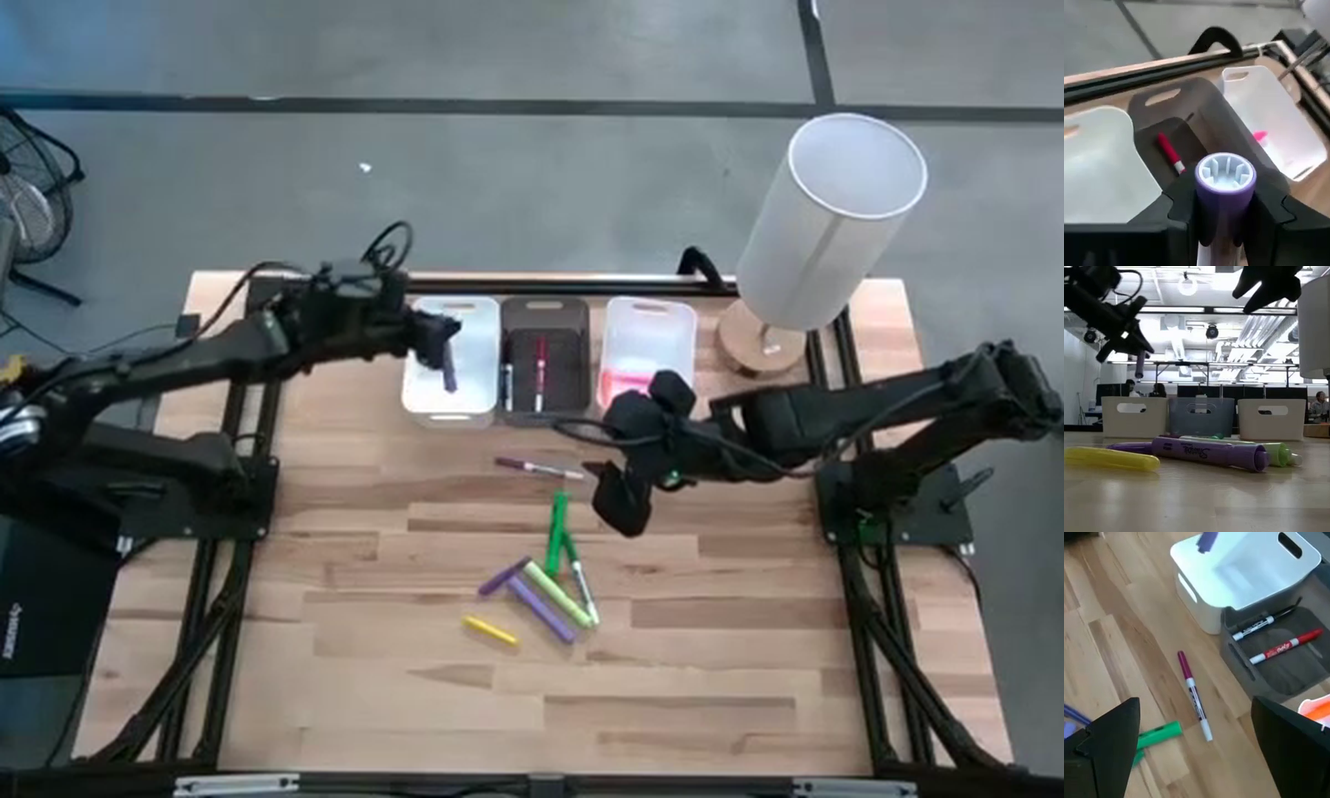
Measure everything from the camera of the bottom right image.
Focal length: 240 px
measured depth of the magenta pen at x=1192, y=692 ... 341 millimetres
